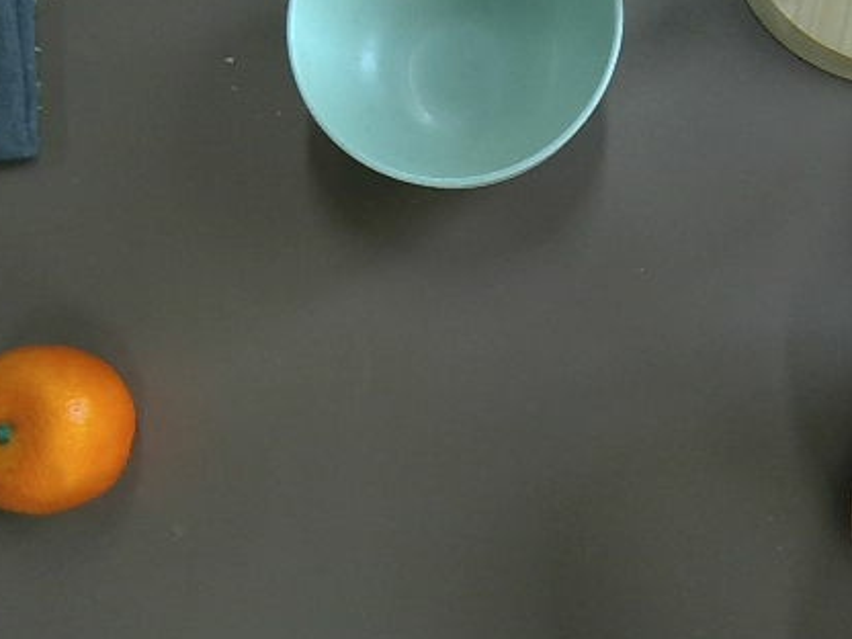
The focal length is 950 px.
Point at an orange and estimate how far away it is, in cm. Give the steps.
Location: (39, 420)
Opposite edges: (41, 347), (41, 513)
Apparent size = 513 - 347 = 166 px
True size ≈ 6.9 cm
Depth = focal length * true size / apparent size = 950 * 6.9 / 166 = 39.5 cm
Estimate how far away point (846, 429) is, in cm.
40.0
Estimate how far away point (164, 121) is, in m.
0.445
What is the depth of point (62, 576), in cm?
43.1
